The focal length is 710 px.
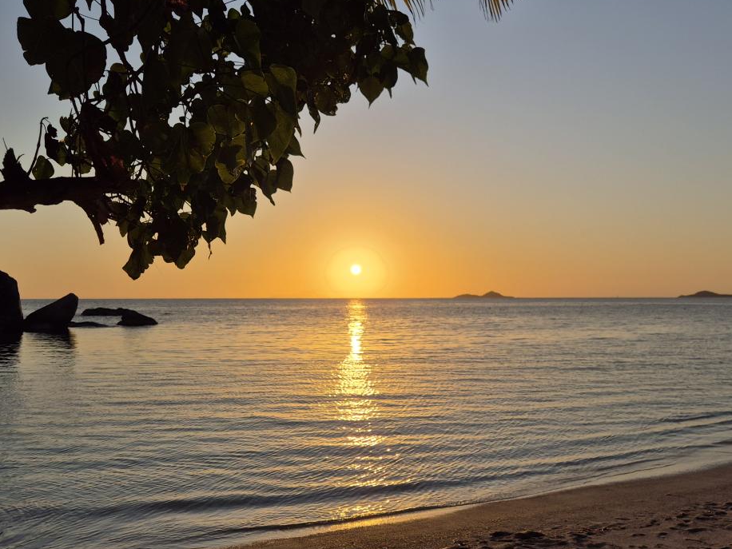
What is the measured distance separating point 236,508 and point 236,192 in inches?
291

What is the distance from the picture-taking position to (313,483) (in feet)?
32.5

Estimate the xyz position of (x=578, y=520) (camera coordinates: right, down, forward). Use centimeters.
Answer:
(239, 277, 790)

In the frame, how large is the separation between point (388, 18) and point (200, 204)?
0.82 m

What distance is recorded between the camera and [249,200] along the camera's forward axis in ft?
7.72

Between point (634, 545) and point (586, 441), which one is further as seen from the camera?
point (586, 441)

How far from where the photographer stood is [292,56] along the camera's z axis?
194cm

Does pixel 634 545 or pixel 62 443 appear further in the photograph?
pixel 62 443

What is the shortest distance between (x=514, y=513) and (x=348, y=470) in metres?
3.09

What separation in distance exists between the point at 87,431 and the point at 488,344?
30.9m

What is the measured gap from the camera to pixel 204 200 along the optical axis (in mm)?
2279

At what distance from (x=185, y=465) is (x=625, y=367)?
1993cm

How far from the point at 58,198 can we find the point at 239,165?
0.67m

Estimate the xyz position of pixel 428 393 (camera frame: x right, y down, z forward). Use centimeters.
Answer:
(174, 330, 1955)

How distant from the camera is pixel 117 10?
4.36 ft

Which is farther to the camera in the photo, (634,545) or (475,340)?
(475,340)

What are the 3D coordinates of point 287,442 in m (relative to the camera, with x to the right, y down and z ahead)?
(-1.43, 3.05, 12.86)

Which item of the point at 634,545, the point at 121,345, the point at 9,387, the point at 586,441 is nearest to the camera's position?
the point at 634,545

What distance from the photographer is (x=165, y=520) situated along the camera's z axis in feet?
27.6

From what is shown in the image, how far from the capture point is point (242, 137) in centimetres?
165

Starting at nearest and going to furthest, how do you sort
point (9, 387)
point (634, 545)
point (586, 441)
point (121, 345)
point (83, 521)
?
point (634, 545), point (83, 521), point (586, 441), point (9, 387), point (121, 345)

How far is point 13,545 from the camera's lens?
764 cm

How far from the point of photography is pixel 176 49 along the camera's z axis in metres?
1.33
